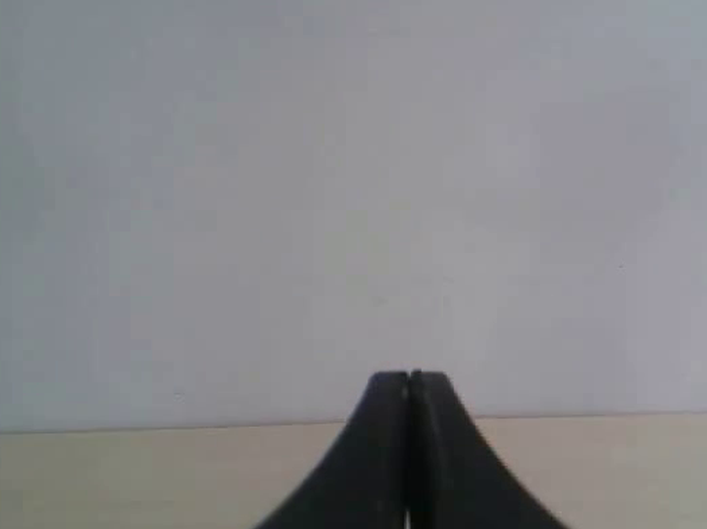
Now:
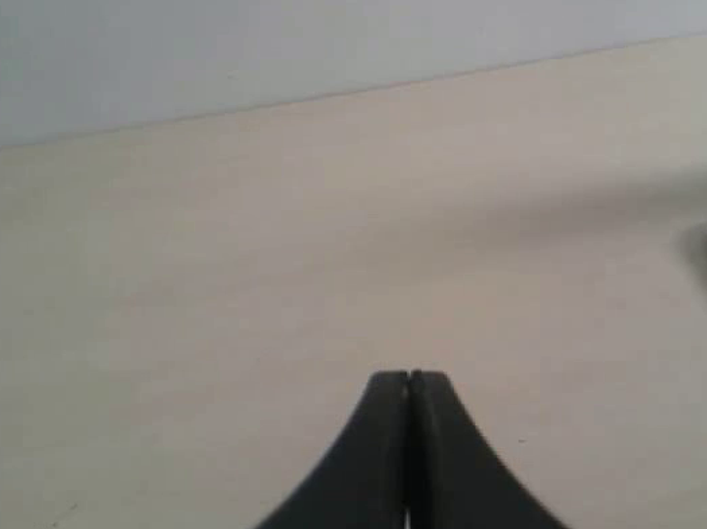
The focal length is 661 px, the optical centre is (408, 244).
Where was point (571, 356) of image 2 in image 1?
out of view
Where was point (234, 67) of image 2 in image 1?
[184, 387]
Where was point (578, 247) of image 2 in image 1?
out of view
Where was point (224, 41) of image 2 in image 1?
[179, 361]
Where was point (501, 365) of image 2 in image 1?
out of view
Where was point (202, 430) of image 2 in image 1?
out of view
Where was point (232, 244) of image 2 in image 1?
out of view
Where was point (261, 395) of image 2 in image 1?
out of view
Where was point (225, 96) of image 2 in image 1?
[165, 413]
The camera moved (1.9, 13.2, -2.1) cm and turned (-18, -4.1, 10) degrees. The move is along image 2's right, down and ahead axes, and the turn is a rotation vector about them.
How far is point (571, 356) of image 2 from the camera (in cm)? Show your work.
Same point in image 1: out of view, so can't triangulate
Estimated depth ≈ 36.1 cm
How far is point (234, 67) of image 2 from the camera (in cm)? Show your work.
Same point in image 1: (184, 387)
Lens distortion: small
With the camera's turn undone = (184, 387) rotated by (18, 4.1, -10) degrees = (250, 208)
Shift in y = 208 − 67 = 141 px
Pixels from centre = 208 − 244 = -36 px
Depth = (focal length × move down − pixels from centre × move ahead) / shift = (661 × 13.2 − (-36) × (-2.1)) / 141 = (8725.2 − 75.6) / 141 = 8649.6 / 141 = 61.3 cm
